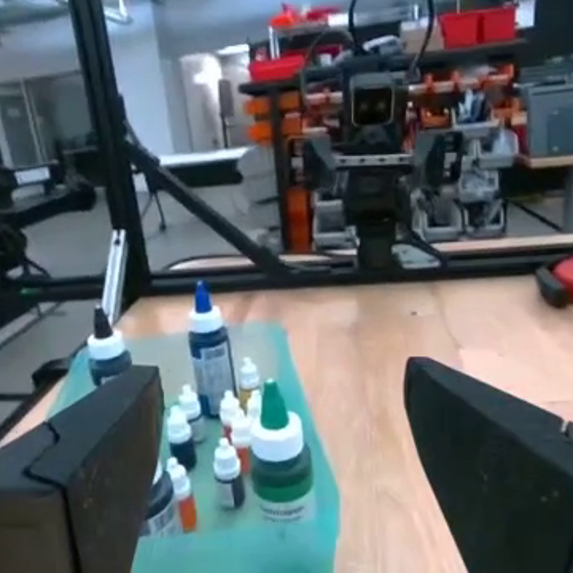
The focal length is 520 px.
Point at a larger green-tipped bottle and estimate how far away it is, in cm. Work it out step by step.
Location: (282, 456)
Edge pixels: (276, 382), (284, 520)
Size in the image = sqrt((284 - 276)^2 + (520 - 382)^2) = 138 px
Actual size: about 7.0 cm
Depth = focal length * actual size / size in the image = 520 * 7.0 / 138 = 26.4 cm
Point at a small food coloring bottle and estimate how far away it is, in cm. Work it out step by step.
Location: (225, 456)
Edge pixels: (223, 438), (233, 509)
Size in the image = sqrt((233 - 223)^2 + (509 - 438)^2) = 72 px
Actual size: about 4.7 cm
Depth = focal length * actual size / size in the image = 520 * 4.7 / 72 = 33.9 cm
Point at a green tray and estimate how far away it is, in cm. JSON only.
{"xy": [239, 543], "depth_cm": 24.9}
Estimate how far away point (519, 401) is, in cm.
8.2
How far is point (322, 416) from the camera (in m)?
0.441
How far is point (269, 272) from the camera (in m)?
0.757
